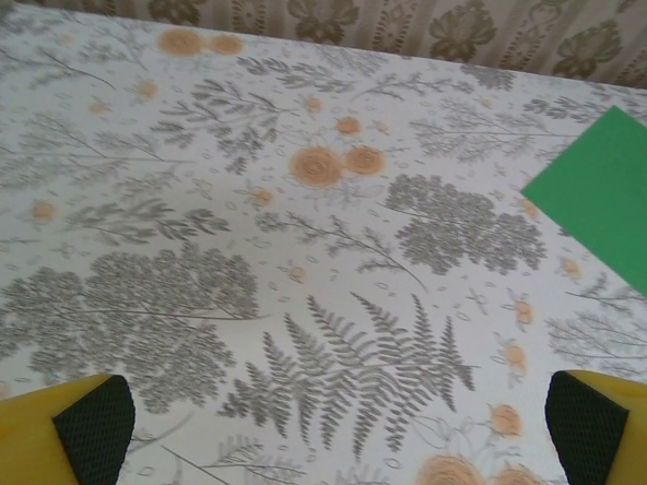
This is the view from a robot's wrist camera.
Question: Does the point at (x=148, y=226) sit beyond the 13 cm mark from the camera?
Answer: yep

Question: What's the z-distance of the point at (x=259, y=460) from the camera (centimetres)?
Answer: 23.5 cm

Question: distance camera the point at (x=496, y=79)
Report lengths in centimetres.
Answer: 42.7 cm

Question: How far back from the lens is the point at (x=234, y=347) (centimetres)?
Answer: 26.3 cm

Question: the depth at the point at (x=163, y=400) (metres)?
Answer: 0.243 m

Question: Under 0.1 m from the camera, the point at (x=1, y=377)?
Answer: nope

